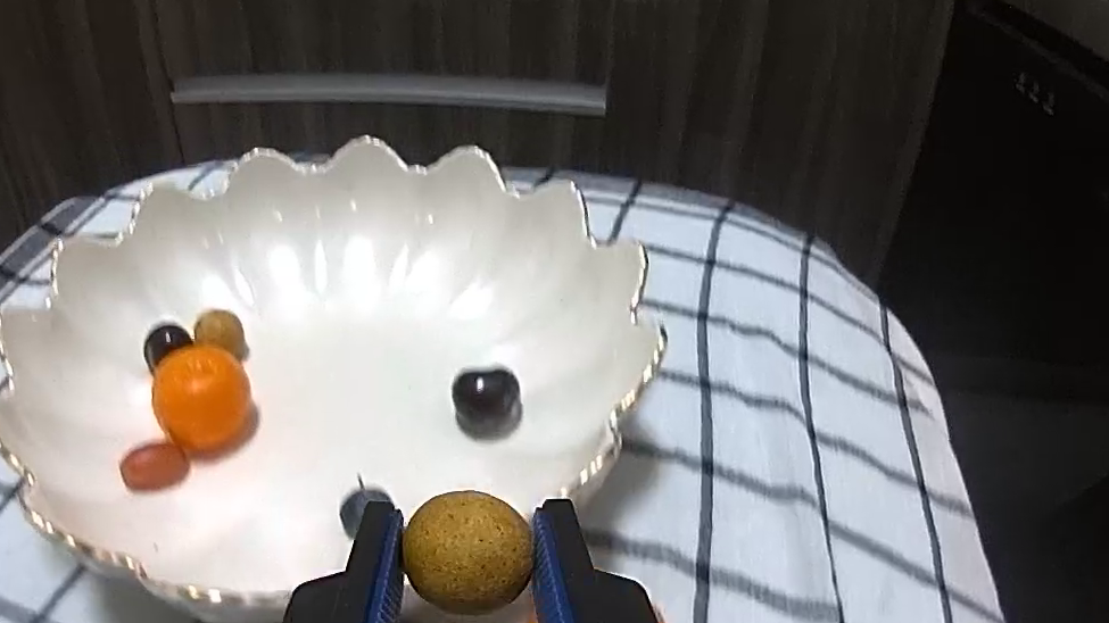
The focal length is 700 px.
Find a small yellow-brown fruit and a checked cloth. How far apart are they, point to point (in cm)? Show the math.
Small yellow-brown fruit: at (465, 551), depth ≈ 10.4 cm
Checked cloth: at (787, 500), depth ≈ 26.4 cm
Difference across the image ≈ 13.8 cm
Depth difference = 26.4 - 10.4 = 16.0 cm
Total distance = sqrt(difference across the image^2 + depth difference^2) = sqrt(13.8^2 + 16.0^2) = 21.1 cm
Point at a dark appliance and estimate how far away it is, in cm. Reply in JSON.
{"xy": [1040, 310], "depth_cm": 46.8}
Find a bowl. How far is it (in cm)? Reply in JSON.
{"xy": [371, 274], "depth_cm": 38.1}
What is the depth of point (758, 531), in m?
0.26
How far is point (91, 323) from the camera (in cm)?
31.2
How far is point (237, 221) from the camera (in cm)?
37.5
